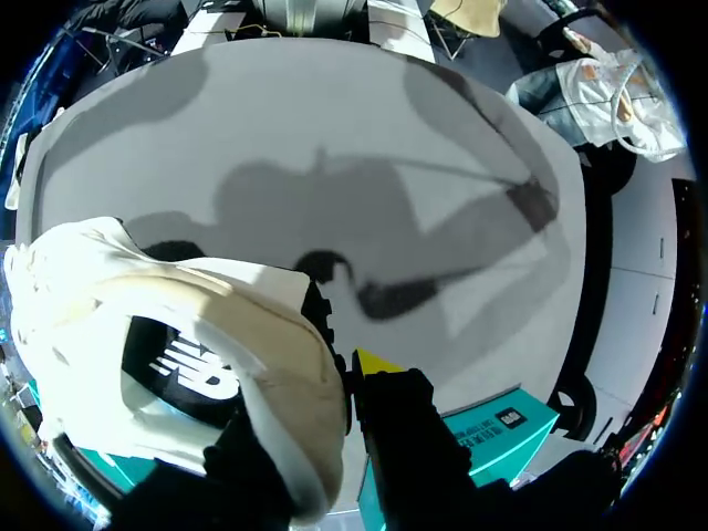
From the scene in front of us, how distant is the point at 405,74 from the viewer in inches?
10.07

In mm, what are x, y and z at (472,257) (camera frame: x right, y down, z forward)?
(181, -12, 304)

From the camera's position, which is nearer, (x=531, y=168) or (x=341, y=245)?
(x=341, y=245)

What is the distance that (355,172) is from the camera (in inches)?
10.22

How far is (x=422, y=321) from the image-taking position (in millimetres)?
298

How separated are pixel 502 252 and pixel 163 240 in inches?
19.10

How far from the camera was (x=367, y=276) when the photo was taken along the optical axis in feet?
0.905

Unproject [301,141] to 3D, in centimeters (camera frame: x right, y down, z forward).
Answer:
(-5.4, -14.5, 24.3)

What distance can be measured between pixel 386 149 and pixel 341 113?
7.4 centimetres

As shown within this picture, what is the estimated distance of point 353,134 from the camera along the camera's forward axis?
254 millimetres

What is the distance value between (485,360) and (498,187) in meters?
0.293

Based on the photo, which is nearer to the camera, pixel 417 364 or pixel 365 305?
pixel 365 305

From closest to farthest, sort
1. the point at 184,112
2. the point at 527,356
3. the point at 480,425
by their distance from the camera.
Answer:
the point at 184,112 < the point at 480,425 < the point at 527,356

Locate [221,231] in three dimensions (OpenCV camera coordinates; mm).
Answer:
(-143, -38, 237)

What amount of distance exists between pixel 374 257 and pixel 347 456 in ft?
1.122

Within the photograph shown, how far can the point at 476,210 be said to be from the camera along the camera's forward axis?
11.74 inches

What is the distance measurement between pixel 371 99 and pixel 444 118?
0.113 m

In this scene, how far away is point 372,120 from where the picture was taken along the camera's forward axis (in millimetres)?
256

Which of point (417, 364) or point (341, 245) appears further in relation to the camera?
point (417, 364)

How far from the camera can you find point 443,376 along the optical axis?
1.045 ft

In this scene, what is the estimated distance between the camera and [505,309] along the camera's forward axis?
0.331 metres

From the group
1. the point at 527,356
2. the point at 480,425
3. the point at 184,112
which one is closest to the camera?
the point at 184,112

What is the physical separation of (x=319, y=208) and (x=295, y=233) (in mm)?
39
